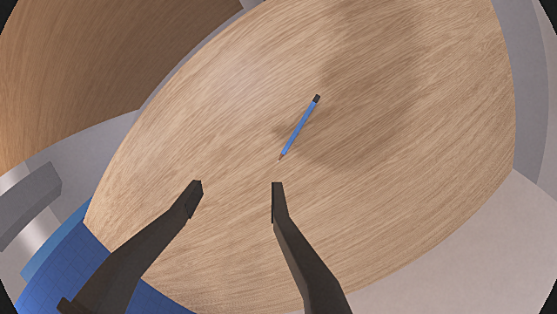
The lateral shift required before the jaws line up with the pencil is 0.057 m right.
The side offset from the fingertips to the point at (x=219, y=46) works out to 0.048 m left.
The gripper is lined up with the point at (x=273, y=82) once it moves 0.022 m right and 0.057 m up.
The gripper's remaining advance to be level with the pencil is 0.151 m.
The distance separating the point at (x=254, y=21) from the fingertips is 0.212 m.
